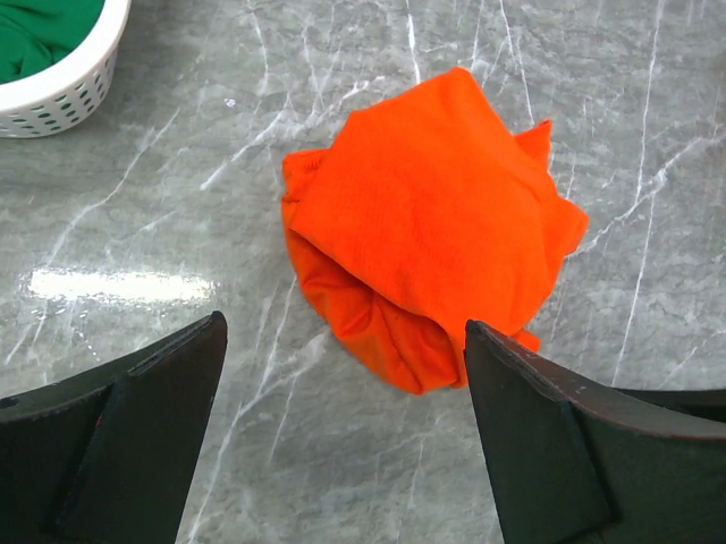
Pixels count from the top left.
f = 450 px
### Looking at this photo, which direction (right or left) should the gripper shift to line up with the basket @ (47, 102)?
left

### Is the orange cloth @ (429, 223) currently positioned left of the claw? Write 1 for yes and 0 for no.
0

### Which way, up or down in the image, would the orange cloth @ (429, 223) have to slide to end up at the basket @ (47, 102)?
up

